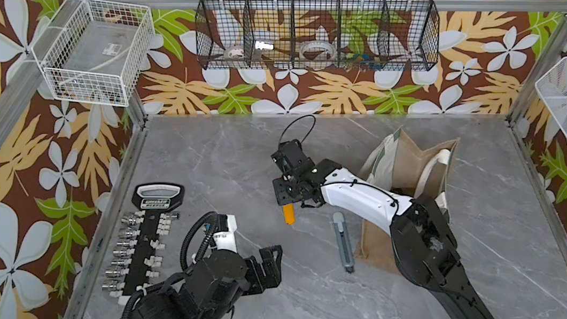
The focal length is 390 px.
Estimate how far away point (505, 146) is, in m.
1.17
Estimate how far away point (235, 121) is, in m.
1.23
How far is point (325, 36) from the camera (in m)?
1.02
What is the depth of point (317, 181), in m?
0.76
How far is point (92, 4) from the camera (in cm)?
91.3
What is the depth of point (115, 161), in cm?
113.2
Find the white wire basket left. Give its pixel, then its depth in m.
(92, 51), 0.861 m
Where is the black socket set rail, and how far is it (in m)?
(135, 253), 0.930 m
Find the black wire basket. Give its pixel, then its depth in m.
(347, 26), 0.982 m
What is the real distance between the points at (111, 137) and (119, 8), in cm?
36.4
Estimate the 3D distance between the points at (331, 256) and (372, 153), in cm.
26.8
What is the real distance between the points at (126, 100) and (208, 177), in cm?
34.3
